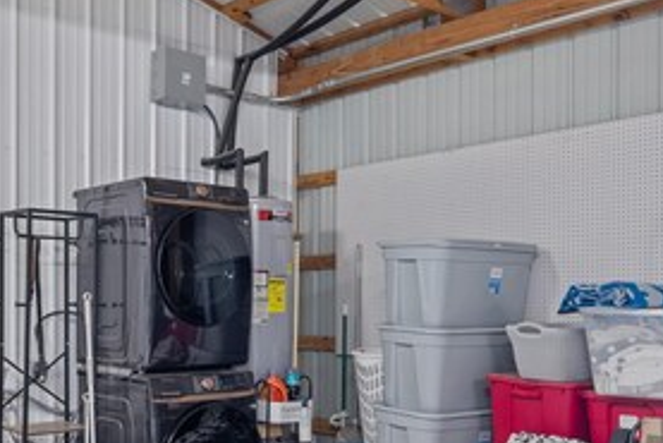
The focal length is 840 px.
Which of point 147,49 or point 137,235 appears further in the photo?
point 147,49

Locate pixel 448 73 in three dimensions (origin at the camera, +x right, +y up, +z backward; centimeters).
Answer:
(65, 83, -506)

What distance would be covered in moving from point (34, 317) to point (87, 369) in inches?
20.1

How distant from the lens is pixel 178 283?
13.1 ft

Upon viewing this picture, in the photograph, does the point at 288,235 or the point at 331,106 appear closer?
the point at 288,235

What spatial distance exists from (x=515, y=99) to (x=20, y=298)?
2.83m

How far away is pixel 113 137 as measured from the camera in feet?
15.5

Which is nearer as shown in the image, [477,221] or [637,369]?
[637,369]

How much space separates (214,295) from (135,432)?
78 centimetres

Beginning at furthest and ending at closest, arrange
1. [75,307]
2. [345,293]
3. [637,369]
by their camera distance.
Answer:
[345,293]
[75,307]
[637,369]

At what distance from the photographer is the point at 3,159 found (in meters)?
4.24

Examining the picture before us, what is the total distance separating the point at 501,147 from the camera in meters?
4.70

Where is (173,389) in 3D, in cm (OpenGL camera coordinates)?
(-75, -79, -385)

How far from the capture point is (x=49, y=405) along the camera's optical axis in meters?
4.27

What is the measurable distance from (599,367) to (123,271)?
217 cm

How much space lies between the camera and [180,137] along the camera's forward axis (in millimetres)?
5097

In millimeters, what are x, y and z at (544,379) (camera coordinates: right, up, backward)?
(938, -715, -3856)

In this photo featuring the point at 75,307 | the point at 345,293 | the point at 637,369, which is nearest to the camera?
the point at 637,369

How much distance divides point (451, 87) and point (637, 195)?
132cm

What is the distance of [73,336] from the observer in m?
4.29

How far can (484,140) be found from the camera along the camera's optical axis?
4.86 m

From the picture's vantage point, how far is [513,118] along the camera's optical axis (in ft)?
15.6

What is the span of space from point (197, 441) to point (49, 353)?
1043 mm
